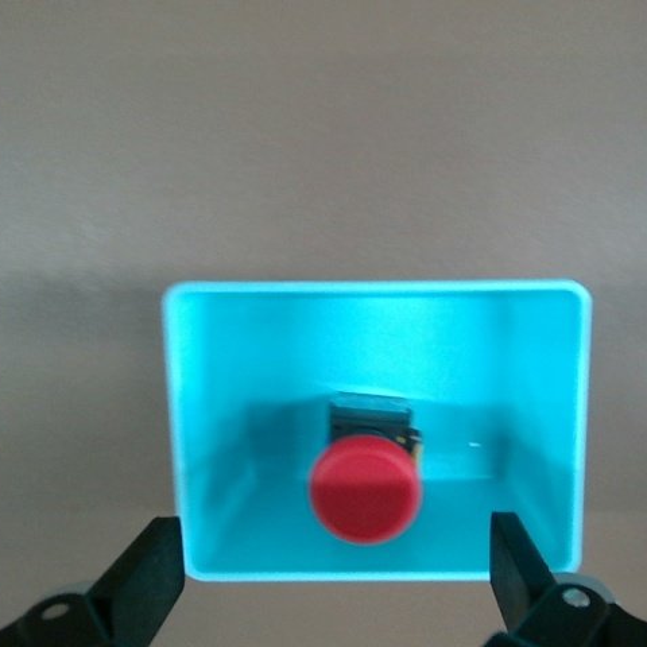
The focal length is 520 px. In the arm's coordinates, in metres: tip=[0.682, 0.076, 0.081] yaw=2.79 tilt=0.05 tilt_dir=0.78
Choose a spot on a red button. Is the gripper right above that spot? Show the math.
Red button: at (365, 485)
Spot straight below the gripper: (344, 494)
Error right in the picture ≈ 0.008 m
Error up in the picture ≈ 0.003 m
Picture right, in the arm's axes = (cos(yaw), sin(yaw)) = (cos(2.79), sin(2.79)) = (-0.939, 0.344)
Picture up, in the arm's axes = (-sin(yaw), cos(yaw)) = (-0.344, -0.939)
Move = error right × picture right + error up × picture up = 0.008 × (-0.939, 0.344) + 0.003 × (-0.344, -0.939) = (-0.009, 0.000) m
Goal = tip + move = (0.682, 0.076) + (-0.009, 0.000) = (0.673, 0.076) m
Distance to move = √((-0.009)² + 0.000²) = 0.009 m
Lined up (within 0.02 m)? 0.009 < 0.02, so yes
